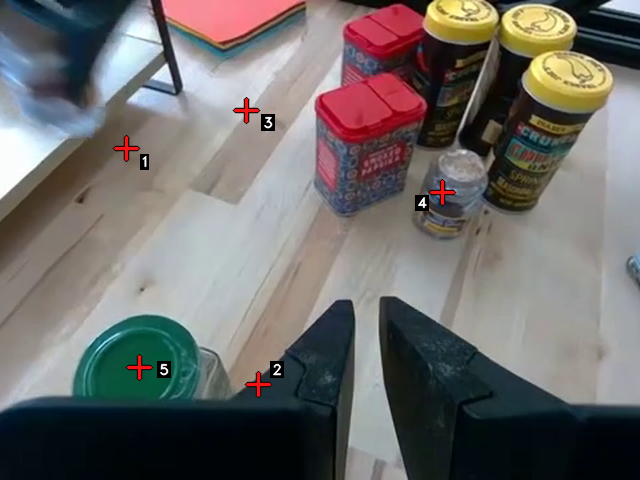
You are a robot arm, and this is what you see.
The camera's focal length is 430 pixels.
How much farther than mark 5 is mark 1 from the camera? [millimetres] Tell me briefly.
Relative to the camera, mark 1 is deeper than mark 5 by 215 millimeters.

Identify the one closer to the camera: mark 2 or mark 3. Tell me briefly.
Between mark 2 and mark 3, the one that comes first in depth is mark 2.

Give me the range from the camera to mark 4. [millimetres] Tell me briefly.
Looking through the camera, mark 4 is about 285 millimeters away.

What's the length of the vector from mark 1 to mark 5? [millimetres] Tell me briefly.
Mark 1 and mark 5 are 268 millimeters apart.

